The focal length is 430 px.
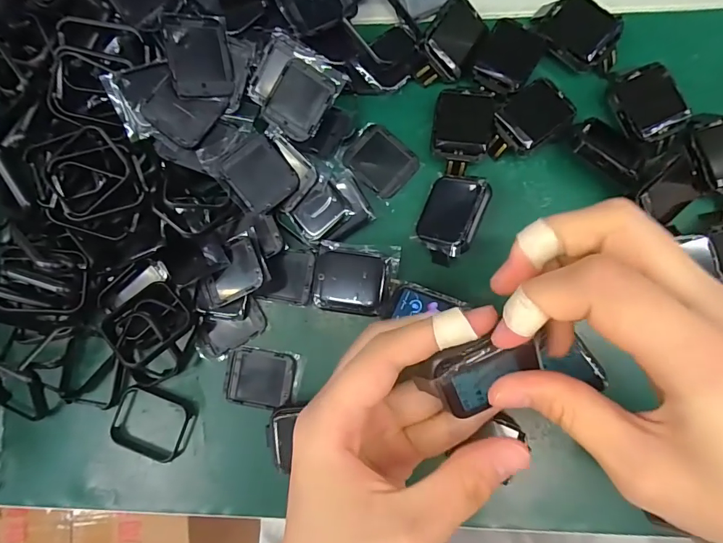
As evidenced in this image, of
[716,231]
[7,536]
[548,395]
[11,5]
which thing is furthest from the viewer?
[7,536]

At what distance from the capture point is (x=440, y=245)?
0.236 meters

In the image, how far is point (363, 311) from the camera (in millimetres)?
238

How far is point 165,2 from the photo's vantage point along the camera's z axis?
0.770 feet

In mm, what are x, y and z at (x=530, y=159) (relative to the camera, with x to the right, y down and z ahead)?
(100, -66, 254)

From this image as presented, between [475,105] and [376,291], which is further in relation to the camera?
[475,105]

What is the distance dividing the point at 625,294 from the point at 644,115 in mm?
167

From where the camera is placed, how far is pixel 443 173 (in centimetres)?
25.4

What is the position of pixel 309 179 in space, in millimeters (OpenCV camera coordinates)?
(-30, -53, 251)

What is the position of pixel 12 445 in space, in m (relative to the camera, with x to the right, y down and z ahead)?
(-0.217, 0.108, 0.267)

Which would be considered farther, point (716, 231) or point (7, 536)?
point (7, 536)

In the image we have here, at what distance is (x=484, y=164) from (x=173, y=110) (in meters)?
0.178

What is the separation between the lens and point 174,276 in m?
0.251

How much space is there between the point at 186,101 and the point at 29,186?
9.9 centimetres

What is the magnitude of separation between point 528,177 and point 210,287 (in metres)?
0.199

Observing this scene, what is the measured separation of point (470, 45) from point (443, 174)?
7.6cm

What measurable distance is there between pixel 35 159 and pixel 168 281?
0.317 ft

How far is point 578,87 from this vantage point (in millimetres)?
254

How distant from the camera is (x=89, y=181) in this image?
0.788ft

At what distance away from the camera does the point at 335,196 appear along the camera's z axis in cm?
24.7

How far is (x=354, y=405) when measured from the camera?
0.156 metres

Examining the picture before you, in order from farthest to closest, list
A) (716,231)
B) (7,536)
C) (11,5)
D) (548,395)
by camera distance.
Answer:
(7,536) → (11,5) → (716,231) → (548,395)

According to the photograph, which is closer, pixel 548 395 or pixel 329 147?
pixel 548 395
